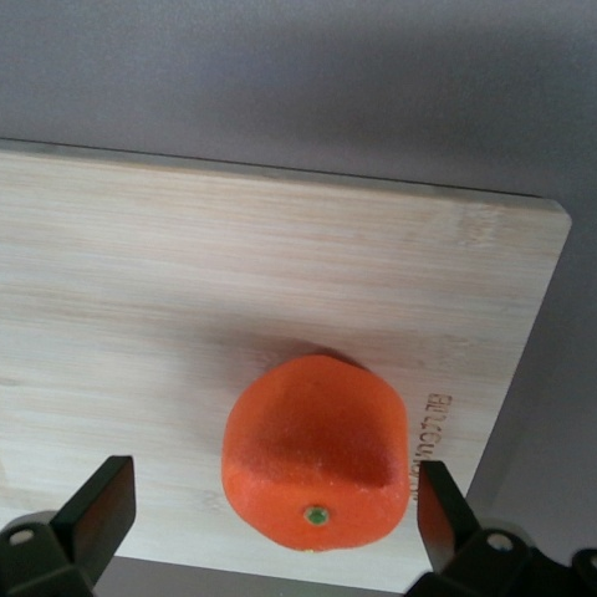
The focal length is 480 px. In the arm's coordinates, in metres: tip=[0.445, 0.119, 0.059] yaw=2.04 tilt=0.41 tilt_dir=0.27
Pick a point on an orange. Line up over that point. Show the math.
Orange: pixel (316, 449)
Where the gripper would land: (277, 486)
Gap right in the picture ≈ 0.014 m
Gap up in the picture ≈ 0.016 m
Picture right, in the arm's axes = (cos(yaw), sin(yaw)) = (cos(2.04), sin(2.04)) = (-0.452, 0.892)
Picture up, in the arm's axes = (-sin(yaw), cos(yaw)) = (-0.892, -0.452)
Move = gap right × picture right + gap up × picture up = 0.014 × (-0.452, 0.892) + 0.016 × (-0.892, -0.452) = (-0.021, 0.005) m
New position = tip + move = (0.445, 0.119) + (-0.021, 0.005) = (0.424, 0.124) m
Distance to move = √((-0.021)² + 0.005²) = 0.022 m
Lined up to begin with (within 0.02 m)? 0.022 ≥ 0.02, so no
